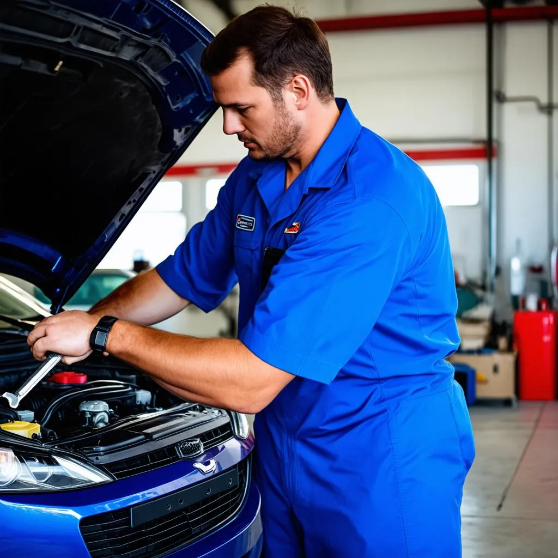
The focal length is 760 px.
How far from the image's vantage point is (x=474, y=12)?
8086 millimetres

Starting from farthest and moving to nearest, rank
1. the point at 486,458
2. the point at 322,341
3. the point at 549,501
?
the point at 486,458
the point at 549,501
the point at 322,341

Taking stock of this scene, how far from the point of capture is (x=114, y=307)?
1878 mm

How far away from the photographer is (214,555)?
178cm

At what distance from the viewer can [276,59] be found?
4.48ft

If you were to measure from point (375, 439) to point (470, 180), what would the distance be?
730 cm

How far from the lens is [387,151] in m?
1.48

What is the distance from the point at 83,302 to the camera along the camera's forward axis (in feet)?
20.2

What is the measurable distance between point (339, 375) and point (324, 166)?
0.40 m

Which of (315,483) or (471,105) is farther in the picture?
(471,105)

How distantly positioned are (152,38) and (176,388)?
885mm

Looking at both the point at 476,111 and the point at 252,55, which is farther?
the point at 476,111

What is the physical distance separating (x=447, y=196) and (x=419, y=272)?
721 centimetres

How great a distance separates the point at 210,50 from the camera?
141 cm

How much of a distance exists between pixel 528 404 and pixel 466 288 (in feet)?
5.15

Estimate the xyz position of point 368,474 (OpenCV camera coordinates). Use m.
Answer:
(0.17, 0.37, 1.44)

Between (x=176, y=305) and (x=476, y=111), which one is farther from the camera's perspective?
(x=476, y=111)

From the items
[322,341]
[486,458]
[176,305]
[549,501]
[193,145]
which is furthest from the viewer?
[193,145]

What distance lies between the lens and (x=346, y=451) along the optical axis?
1459 millimetres

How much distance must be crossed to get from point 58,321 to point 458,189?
744 centimetres

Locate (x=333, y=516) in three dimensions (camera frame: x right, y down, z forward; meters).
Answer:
(0.11, 0.46, 1.48)

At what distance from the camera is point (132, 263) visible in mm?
9781

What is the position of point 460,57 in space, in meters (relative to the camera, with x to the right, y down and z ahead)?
(2.00, -2.44, 8.37)
